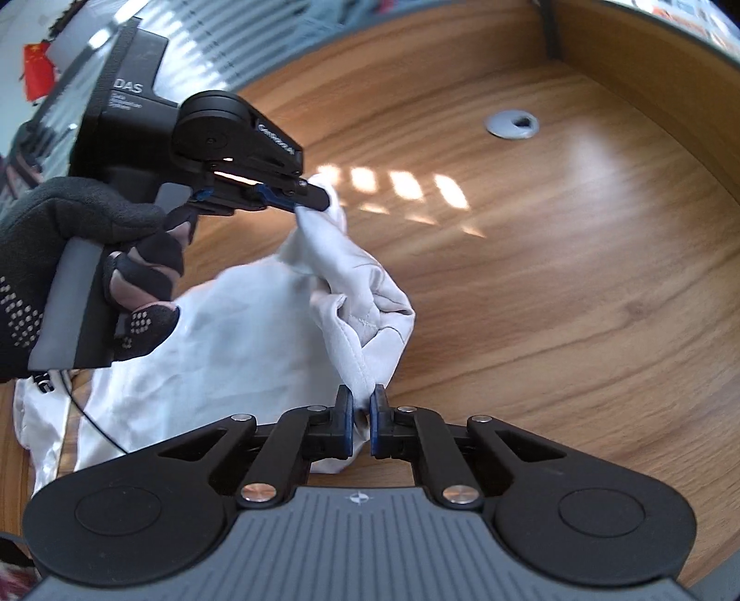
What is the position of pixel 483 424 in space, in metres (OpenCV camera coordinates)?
(0.033, 0.030, 0.084)

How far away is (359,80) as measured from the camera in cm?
39.8

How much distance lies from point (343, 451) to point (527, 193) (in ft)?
0.886

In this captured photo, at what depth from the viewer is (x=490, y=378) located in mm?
205

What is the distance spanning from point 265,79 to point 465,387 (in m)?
0.441

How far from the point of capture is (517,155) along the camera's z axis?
0.291 m

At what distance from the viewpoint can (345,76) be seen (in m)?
0.391

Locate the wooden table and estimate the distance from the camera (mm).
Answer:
[555,278], 217 mm

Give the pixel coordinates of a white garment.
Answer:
(241, 324)

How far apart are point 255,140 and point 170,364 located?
0.239m

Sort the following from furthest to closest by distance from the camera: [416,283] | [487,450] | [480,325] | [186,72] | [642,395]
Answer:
[186,72]
[416,283]
[480,325]
[642,395]
[487,450]

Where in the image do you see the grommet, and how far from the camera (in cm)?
(512, 124), 31.7 cm

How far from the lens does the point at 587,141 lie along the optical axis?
0.861ft

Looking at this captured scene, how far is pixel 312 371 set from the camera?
241mm

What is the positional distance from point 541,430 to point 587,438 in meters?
0.030

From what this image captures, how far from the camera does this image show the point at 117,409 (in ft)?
0.999

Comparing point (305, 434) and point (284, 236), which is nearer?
point (305, 434)

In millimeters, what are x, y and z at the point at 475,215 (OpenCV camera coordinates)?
(100, -81, 276)

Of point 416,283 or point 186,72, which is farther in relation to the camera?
point 186,72

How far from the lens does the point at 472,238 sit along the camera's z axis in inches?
10.46
